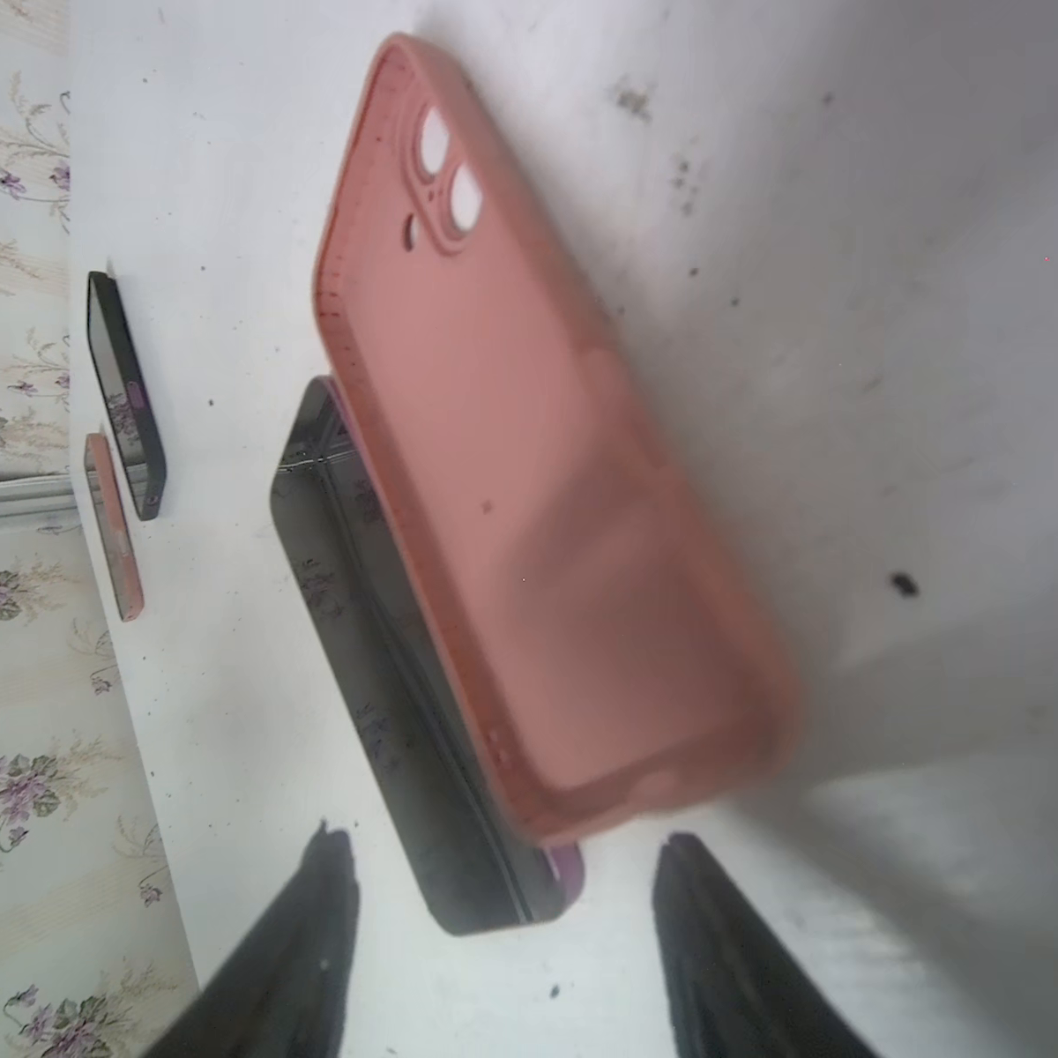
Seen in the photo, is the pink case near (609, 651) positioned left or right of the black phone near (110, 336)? right
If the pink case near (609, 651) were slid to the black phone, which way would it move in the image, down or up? up
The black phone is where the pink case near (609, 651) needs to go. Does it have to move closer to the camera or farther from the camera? farther
